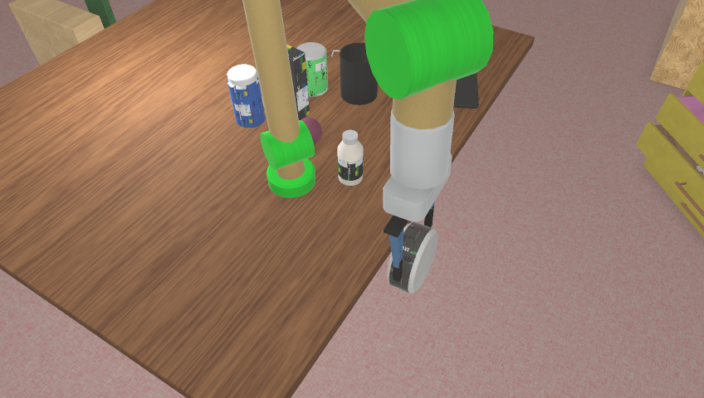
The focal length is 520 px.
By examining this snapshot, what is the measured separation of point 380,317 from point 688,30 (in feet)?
6.246

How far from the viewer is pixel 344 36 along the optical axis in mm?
1457

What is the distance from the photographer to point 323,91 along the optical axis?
1.265 meters

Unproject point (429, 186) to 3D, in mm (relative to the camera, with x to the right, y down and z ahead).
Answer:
(78, -12, 522)

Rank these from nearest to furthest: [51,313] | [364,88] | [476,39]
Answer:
[476,39], [364,88], [51,313]

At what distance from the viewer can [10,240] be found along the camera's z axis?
3.204 feet

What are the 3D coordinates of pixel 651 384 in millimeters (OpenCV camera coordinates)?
(873, 541, 1515)

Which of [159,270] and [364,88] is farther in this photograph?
[364,88]

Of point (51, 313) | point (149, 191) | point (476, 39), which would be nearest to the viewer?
point (476, 39)

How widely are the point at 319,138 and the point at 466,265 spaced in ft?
2.936

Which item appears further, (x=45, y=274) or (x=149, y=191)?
(x=149, y=191)

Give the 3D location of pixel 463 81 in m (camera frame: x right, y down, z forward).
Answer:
(0.278, -0.293, 1.294)

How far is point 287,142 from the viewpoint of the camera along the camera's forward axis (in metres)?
0.962

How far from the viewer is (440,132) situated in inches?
18.76

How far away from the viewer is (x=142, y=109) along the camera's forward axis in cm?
124.1

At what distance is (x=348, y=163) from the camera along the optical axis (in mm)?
1020

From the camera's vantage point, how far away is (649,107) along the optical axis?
2385 mm

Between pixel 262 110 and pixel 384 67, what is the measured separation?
776 millimetres

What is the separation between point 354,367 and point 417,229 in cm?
104.4

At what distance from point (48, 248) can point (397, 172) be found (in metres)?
0.760

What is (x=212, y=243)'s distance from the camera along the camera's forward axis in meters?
0.969

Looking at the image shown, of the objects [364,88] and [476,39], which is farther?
[364,88]

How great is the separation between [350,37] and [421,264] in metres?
0.989
